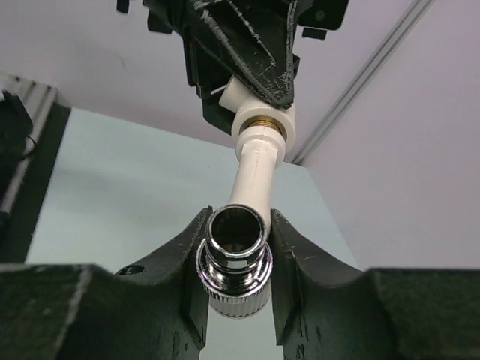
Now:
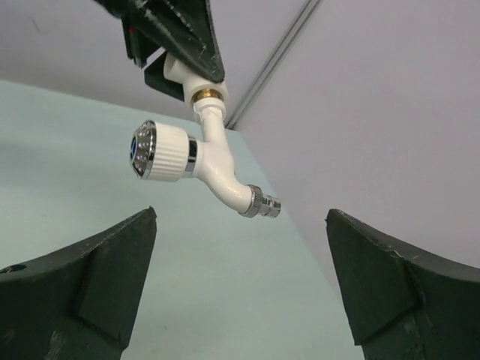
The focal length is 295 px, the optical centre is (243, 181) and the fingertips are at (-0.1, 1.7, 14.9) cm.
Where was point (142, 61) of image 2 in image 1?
[202, 89]
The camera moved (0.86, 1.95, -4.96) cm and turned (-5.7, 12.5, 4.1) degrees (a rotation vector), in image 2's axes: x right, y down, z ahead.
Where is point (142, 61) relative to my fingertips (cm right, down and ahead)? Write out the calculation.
In image 1: (202, 89)
Lens distortion: too large to triangulate
Depth by eye ≈ 27.7 cm
Right of the camera ≈ -9.6 cm
Down from the camera ≈ -11.5 cm
From the fingertips = (right, down, depth) - fingertips = (-9.6, -11.5, 27.7) - (-0.1, 1.7, 14.9) = (-9.5, -13.2, 12.8) cm
Would the fingertips close on that exact spot? no
